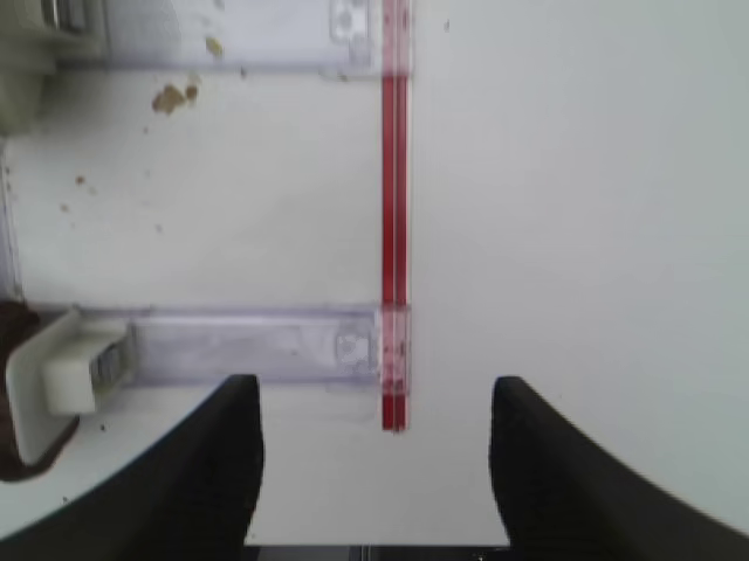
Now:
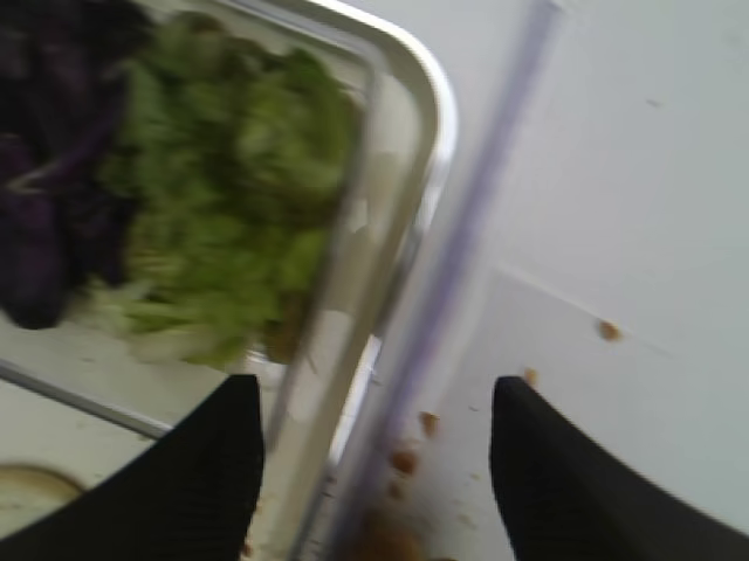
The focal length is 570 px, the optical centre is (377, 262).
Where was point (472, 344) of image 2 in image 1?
out of view
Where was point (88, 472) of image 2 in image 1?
out of view
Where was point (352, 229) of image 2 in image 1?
out of view
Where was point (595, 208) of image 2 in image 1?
out of view
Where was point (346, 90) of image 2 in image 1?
out of view
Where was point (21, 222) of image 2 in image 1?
out of view
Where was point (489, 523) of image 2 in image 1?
on the gripper
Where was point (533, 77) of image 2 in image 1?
out of view
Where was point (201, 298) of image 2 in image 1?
out of view
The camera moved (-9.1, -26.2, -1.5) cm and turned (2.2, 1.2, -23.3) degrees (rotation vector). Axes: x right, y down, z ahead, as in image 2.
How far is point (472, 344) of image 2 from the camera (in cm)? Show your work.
Same point in image 1: out of view, so can't triangulate
Estimated depth ≈ 22.0 cm
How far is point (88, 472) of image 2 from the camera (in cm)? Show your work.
Same point in image 1: out of view, so can't triangulate
Estimated depth ≈ 23.2 cm
